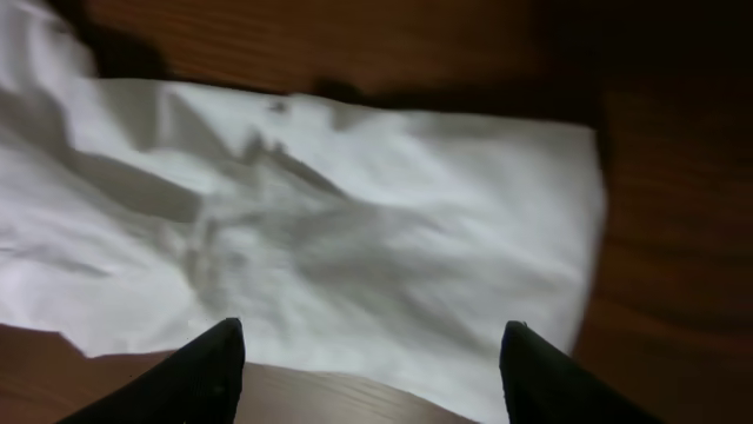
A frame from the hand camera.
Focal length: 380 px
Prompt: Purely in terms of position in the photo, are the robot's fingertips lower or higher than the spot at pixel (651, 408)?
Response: higher

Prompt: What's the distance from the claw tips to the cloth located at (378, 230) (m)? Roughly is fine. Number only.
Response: 0.11

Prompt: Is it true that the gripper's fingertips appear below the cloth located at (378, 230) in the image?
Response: yes

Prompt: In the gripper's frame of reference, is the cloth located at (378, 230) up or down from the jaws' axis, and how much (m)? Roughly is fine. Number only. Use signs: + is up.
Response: -0.02

